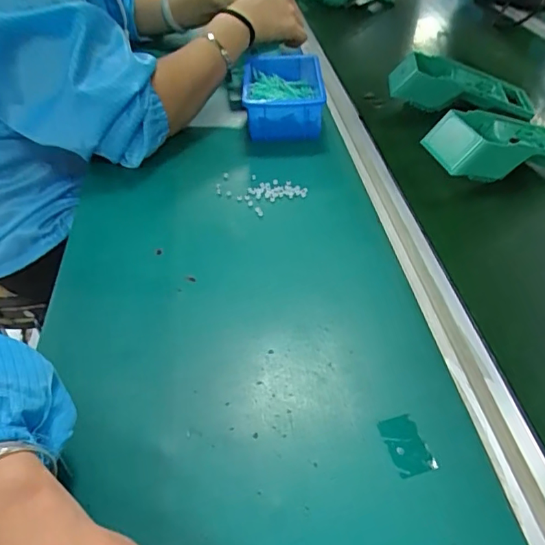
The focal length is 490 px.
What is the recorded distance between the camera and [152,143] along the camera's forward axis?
563mm

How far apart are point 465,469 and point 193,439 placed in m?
0.169

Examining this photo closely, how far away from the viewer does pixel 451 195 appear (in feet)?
1.703

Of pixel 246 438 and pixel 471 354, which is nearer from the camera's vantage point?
pixel 246 438

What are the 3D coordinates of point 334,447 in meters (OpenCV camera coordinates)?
(0.039, 0.111, 0.313)

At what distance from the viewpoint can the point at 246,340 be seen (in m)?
0.380

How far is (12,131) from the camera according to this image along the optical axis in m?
0.591

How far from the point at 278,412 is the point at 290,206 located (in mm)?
249

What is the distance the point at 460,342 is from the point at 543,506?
0.122m

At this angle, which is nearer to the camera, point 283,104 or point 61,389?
point 61,389

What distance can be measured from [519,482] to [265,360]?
17.8cm

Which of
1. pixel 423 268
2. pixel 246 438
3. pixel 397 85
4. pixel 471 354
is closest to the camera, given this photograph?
pixel 246 438

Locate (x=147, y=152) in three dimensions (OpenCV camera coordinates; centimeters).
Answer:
(-14.6, -14.1, 57.6)

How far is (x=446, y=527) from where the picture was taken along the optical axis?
0.905 ft

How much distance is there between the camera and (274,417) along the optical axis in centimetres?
32.8

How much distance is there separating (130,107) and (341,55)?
2.559 feet

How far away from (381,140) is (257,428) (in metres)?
0.434

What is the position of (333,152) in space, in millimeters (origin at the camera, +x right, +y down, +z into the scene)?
(72, -142, 582)

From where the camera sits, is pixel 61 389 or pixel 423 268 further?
pixel 423 268

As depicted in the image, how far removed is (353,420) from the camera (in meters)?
0.327

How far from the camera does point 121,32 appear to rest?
1.805 feet

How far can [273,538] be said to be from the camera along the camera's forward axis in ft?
0.902

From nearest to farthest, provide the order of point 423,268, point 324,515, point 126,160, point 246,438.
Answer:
point 324,515 → point 246,438 → point 423,268 → point 126,160
